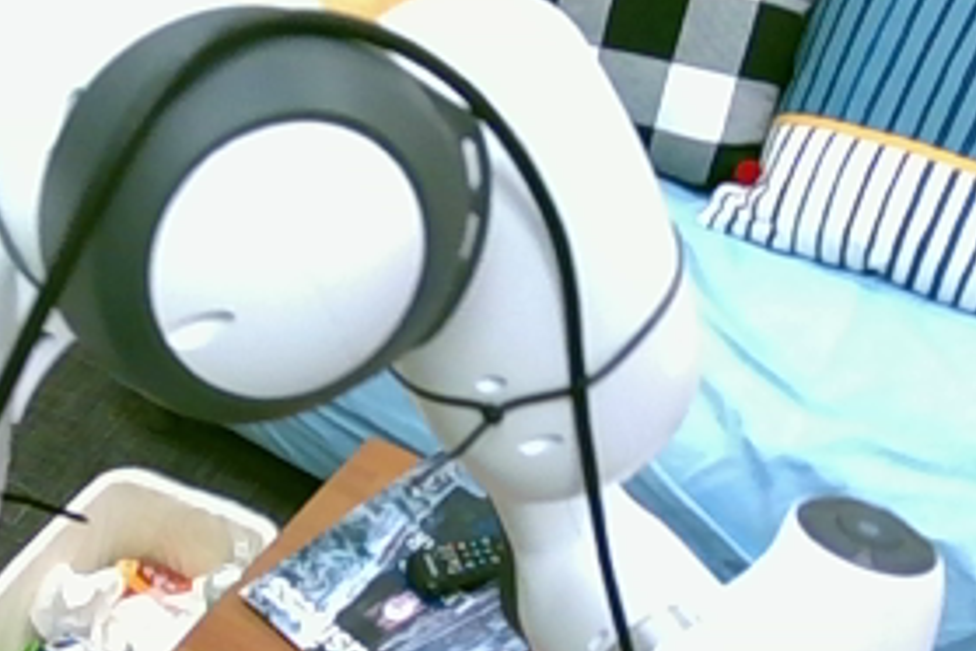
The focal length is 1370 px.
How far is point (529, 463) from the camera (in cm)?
46.7
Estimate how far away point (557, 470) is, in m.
0.468
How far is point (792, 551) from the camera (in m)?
0.629
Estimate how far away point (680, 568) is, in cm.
65.7
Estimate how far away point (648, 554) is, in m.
0.665
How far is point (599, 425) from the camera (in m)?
0.454
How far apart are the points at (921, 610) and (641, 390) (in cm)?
27.0
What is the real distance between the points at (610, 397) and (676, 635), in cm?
21.0
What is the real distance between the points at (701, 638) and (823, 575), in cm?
6.3
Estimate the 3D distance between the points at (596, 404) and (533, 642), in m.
0.269
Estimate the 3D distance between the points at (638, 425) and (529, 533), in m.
0.205
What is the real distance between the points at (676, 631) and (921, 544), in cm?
11.9
